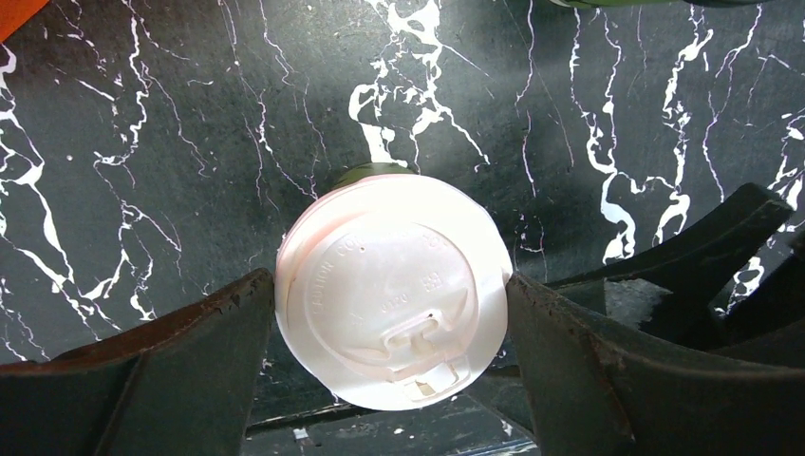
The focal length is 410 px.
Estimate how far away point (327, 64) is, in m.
0.221
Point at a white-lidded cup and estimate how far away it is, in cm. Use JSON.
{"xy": [395, 263], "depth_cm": 13.8}
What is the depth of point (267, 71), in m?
0.218
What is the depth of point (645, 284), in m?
0.169
